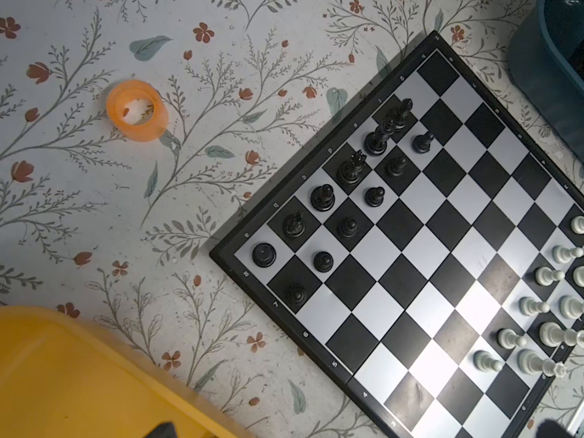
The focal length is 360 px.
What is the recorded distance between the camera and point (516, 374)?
10.94 inches

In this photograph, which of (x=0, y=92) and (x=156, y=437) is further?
(x=0, y=92)

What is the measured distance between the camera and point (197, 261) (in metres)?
0.30

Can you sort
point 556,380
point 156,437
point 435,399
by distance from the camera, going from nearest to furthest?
point 156,437 → point 435,399 → point 556,380

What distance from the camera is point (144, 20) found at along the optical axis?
0.34 meters

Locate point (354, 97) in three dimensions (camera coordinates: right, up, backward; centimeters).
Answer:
(6.0, 10.4, -33.4)

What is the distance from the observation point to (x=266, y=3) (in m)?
0.34

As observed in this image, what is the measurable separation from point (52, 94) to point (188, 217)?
13.5cm

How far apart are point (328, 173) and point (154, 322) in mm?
173

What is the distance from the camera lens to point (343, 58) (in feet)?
1.11

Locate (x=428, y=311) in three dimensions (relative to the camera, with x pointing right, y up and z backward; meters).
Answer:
(0.116, -0.073, -0.285)

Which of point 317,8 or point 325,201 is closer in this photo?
point 325,201

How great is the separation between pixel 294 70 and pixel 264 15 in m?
0.05

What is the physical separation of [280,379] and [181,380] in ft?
0.24

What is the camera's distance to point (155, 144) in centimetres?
31.7

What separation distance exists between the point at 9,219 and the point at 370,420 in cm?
30.8

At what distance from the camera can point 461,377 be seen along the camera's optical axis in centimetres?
27.6

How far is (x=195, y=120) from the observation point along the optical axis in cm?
32.2

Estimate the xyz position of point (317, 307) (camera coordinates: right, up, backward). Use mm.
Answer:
(22, -66, -283)

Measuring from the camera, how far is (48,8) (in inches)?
13.11

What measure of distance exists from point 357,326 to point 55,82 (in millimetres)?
296

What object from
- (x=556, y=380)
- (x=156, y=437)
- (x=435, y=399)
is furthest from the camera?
(x=556, y=380)

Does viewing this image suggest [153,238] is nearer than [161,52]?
Yes
